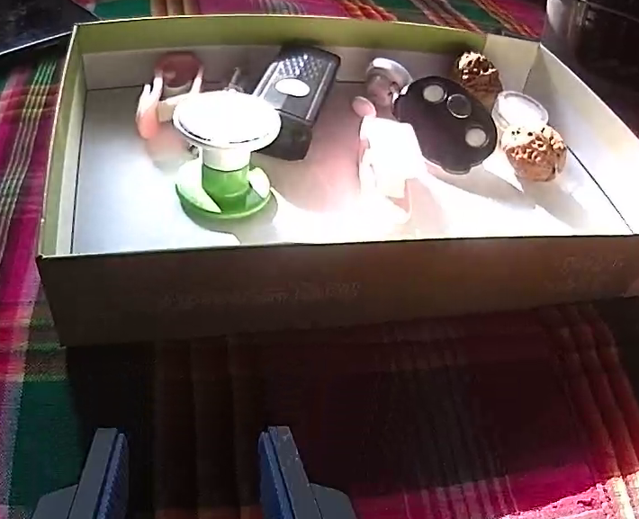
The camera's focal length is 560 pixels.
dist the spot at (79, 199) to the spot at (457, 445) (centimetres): 15
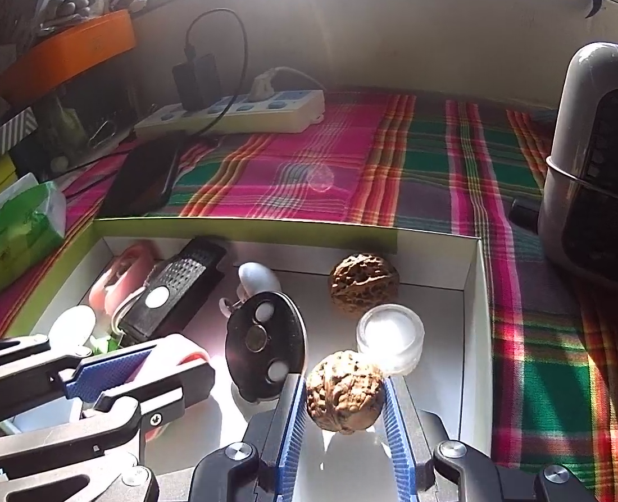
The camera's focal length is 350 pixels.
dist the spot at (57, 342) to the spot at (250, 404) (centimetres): 10
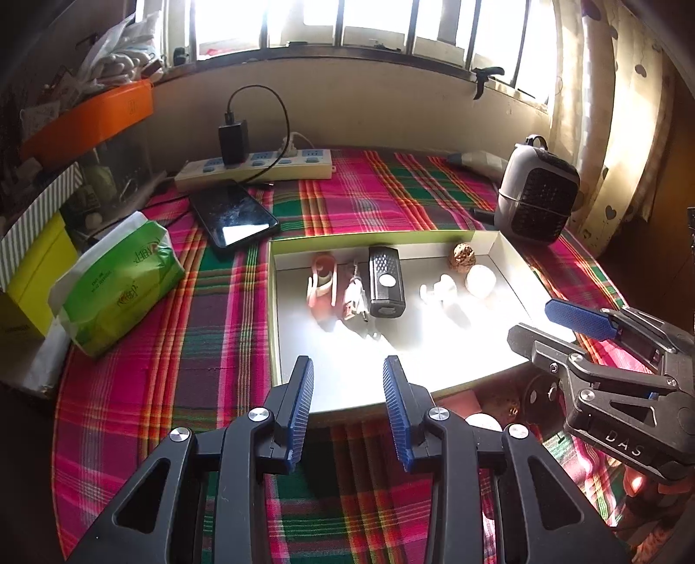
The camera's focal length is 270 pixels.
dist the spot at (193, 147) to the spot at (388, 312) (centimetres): 50
